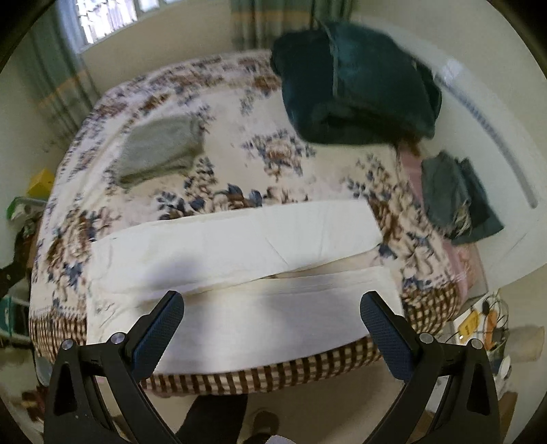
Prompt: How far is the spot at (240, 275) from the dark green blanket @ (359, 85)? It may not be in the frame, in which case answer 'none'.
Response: About 564 millimetres.

